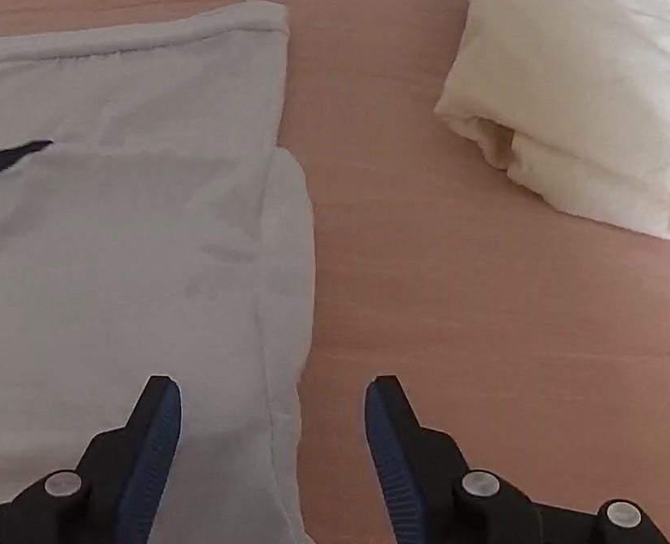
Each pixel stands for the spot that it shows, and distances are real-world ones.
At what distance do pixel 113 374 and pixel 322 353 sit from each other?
0.07m

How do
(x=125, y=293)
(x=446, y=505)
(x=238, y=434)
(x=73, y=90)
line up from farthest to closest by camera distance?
(x=73, y=90) > (x=125, y=293) > (x=238, y=434) > (x=446, y=505)

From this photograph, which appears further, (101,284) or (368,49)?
(368,49)

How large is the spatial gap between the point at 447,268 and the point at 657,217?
12.0 centimetres

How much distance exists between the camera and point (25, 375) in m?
0.15

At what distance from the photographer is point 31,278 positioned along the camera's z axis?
0.18 m

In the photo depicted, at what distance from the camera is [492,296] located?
0.20m

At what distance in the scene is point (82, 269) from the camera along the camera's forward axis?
0.597 ft

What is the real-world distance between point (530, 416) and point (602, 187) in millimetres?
115

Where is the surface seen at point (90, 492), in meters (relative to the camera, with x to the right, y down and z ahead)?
(-0.040, 0.037, 0.070)

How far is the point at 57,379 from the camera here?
0.501 ft

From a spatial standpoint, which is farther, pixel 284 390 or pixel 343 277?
pixel 343 277

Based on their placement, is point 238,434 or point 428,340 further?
point 428,340

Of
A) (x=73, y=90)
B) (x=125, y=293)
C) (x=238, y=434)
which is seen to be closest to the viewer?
(x=238, y=434)

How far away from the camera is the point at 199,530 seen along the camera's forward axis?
13.1cm

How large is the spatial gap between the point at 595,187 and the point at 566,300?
0.06m

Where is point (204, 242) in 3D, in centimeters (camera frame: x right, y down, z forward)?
(-5.2, -1.2, 19.3)

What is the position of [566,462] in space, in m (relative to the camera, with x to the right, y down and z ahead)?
(0.087, 0.070, 0.161)

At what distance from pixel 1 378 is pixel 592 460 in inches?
8.74

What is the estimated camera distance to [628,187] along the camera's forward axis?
208mm

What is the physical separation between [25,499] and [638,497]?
0.655 ft

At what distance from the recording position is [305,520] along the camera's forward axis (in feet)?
0.47

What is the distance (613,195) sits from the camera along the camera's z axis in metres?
0.21
